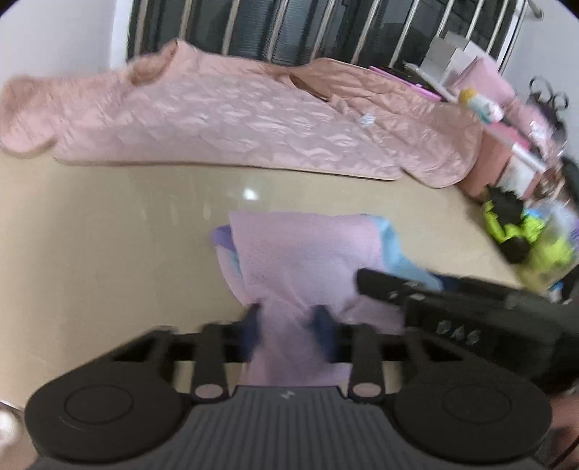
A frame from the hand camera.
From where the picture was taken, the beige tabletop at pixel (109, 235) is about 18.8 cm away.
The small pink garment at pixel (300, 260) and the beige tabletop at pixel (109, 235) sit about 15.7 cm from each other.
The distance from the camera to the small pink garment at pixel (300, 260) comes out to 18.0 cm.
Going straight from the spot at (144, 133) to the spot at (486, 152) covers 56.7 cm.
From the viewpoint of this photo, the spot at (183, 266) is 18.8 cm away.
